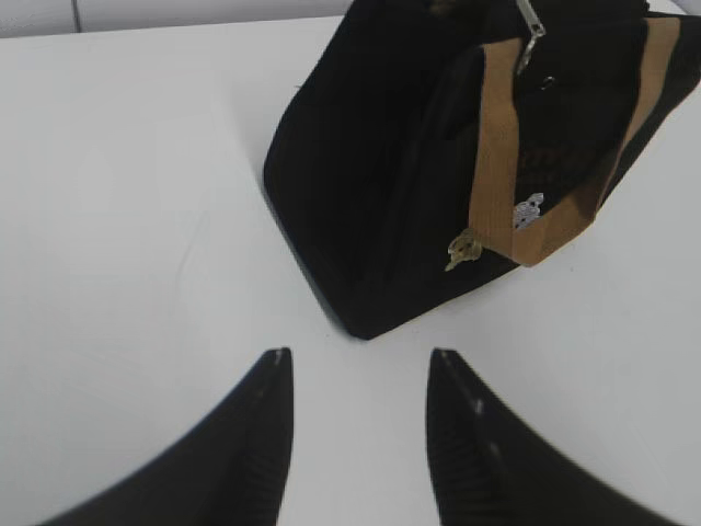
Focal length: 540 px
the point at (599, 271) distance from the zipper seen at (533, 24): 258 millimeters
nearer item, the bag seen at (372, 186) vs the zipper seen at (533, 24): The zipper
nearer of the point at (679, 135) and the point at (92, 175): The point at (92, 175)
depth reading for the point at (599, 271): 447 millimeters
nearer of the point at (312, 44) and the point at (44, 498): The point at (44, 498)
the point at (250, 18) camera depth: 543 millimeters
